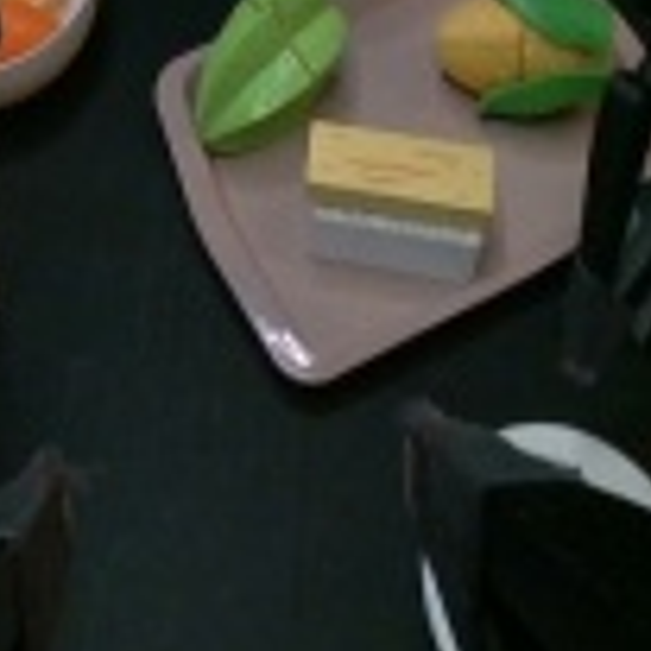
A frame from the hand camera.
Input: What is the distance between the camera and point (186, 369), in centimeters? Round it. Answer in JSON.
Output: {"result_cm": 39}
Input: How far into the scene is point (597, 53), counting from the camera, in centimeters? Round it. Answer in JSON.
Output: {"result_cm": 44}
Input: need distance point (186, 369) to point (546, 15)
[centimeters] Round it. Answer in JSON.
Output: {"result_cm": 20}
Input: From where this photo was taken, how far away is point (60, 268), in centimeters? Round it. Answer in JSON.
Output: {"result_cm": 40}
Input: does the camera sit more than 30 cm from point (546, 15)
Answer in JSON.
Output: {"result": true}
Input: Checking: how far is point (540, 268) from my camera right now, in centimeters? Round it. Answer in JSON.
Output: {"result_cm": 41}
